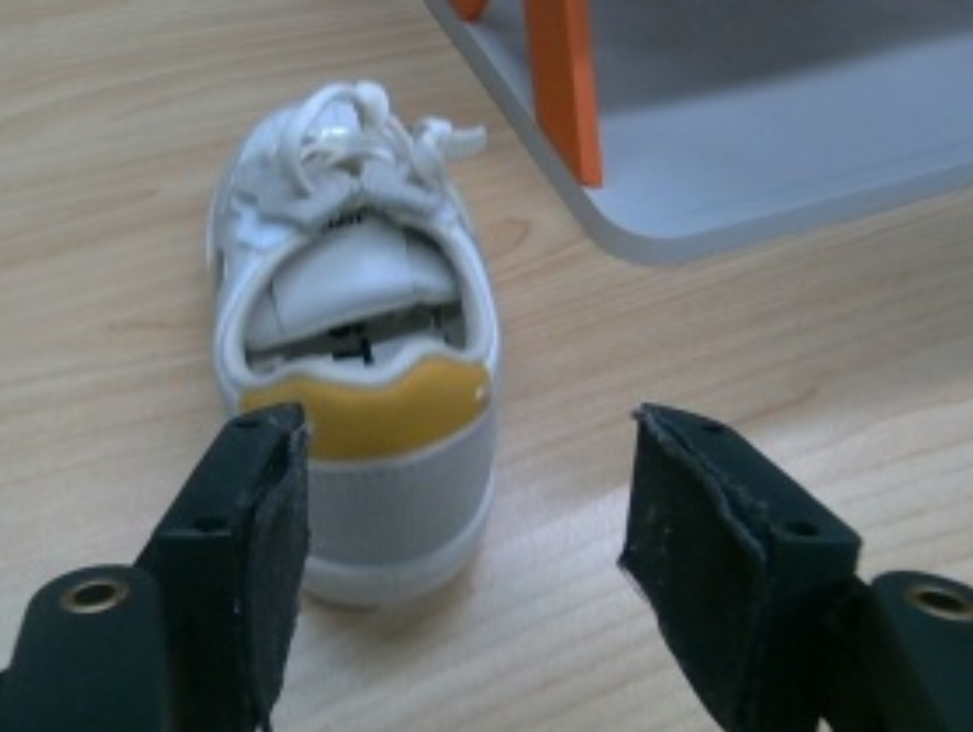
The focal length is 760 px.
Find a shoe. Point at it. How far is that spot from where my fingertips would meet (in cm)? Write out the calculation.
Where the fingertips would meet: at (464, 471), depth ≈ 11.4 cm
Shoe: at (355, 330), depth ≈ 17.2 cm
Forward = object depth − fingertip depth = 17.2 − 11.4 = 5.8 cm
Right of the fingertips ≈ -2.0 cm
Down from the fingertips ≈ -2.8 cm
Distance = √(forward² + right² + down²) = √(5.8² + (-2.0)² + (-2.8)²) = 6.7 cm
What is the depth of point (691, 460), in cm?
8.7
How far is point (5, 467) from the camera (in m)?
0.207
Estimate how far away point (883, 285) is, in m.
0.247
